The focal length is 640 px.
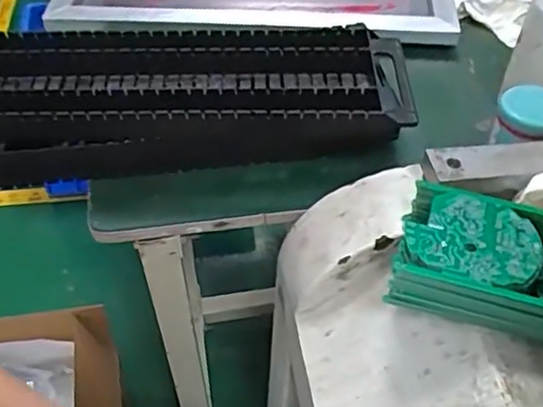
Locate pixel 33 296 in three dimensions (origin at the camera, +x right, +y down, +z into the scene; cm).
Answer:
(-58.4, 23.1, 155.1)

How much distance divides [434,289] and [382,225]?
11.5cm

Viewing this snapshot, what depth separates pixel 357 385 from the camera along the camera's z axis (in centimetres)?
55.1

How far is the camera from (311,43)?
0.677 m

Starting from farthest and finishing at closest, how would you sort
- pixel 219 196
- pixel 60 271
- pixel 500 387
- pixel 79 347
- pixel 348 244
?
pixel 60 271, pixel 79 347, pixel 219 196, pixel 348 244, pixel 500 387

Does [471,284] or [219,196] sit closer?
[471,284]

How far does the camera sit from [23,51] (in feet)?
2.235

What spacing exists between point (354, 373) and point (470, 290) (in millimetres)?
151

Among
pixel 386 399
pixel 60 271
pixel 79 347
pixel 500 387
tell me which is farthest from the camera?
pixel 60 271

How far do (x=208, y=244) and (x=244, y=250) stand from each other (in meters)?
0.111

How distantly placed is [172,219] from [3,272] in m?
1.141

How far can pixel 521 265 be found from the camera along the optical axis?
47.0 centimetres

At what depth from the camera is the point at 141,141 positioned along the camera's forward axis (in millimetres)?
639

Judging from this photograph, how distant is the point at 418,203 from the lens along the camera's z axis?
532 mm

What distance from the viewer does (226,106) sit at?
0.621 m

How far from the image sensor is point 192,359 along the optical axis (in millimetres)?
846

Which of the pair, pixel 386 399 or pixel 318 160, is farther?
pixel 318 160

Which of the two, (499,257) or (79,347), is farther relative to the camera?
(79,347)

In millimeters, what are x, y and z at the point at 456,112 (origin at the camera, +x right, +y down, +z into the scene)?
(250, -122, 872)

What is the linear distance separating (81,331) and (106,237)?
0.470 metres

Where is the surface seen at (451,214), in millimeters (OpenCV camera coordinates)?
(141, 9, 501)

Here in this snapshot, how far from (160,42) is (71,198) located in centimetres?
106.2

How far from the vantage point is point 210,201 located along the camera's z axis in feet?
2.175
